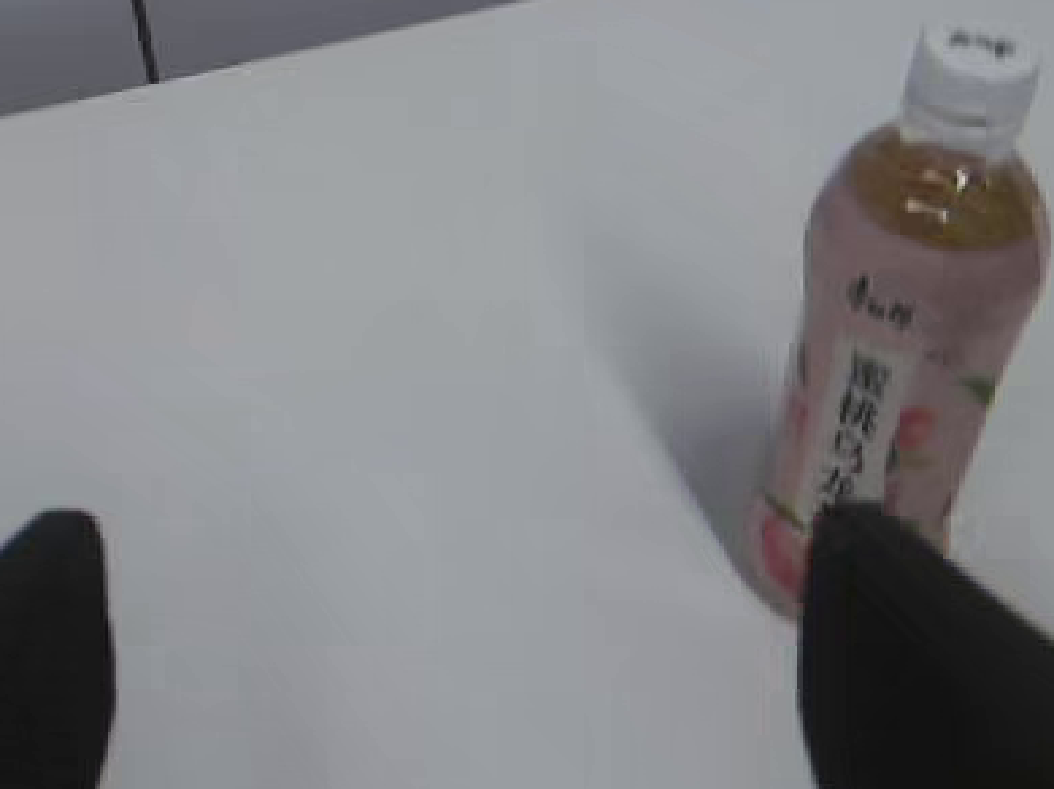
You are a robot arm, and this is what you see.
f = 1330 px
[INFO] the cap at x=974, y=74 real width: 29 mm
